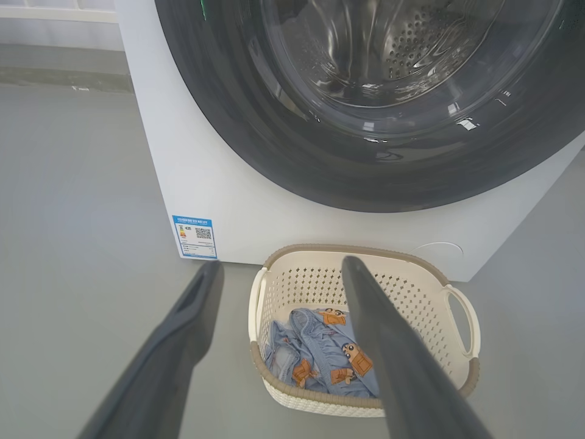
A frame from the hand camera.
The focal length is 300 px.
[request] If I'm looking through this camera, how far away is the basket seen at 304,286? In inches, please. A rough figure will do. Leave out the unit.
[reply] 20
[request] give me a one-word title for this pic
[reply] Laundry
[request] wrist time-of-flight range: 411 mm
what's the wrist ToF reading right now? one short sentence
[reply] The wrist time-of-flight sensor reads 411 mm.
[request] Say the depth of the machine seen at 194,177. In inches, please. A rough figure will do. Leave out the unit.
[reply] 17
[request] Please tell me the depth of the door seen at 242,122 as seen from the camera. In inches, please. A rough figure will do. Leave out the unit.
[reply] 14
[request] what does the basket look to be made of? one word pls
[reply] Plastic
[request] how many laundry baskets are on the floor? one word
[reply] One
